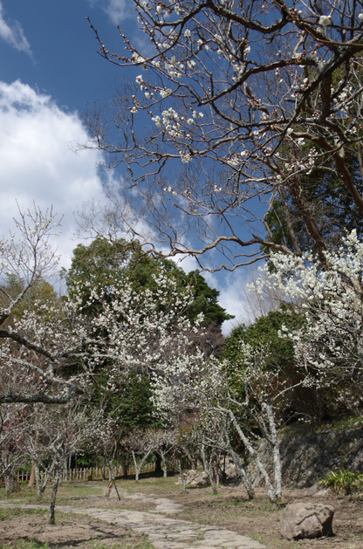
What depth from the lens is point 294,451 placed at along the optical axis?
10.6 metres

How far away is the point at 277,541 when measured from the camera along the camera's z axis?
4.90 m

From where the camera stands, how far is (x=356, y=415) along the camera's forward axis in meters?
9.86

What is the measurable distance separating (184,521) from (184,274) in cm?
1322

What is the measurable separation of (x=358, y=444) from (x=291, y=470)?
7.35ft

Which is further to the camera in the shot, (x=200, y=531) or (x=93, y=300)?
(x=93, y=300)

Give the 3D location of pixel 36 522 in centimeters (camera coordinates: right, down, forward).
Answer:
(-262, 446, 668)

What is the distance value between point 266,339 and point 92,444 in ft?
26.8

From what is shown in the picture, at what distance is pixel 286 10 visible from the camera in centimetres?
294

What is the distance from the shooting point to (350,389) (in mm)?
9442

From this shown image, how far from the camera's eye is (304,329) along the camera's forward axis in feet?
29.7

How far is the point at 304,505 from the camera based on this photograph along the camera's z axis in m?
5.05

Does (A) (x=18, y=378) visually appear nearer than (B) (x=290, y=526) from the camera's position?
No

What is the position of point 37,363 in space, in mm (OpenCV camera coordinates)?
(-4135, 2557, 10785)

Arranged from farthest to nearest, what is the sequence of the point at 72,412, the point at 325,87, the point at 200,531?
the point at 72,412 → the point at 200,531 → the point at 325,87

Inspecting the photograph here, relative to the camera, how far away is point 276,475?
749cm

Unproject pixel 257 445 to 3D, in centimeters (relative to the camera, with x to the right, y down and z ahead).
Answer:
(251, 563, 1228)

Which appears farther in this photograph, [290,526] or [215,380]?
[215,380]

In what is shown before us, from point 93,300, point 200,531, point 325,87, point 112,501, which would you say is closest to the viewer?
point 325,87

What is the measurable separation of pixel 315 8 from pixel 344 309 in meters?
4.03

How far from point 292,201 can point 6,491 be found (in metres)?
12.7

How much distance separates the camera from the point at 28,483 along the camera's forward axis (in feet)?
53.3

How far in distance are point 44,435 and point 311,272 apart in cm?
996
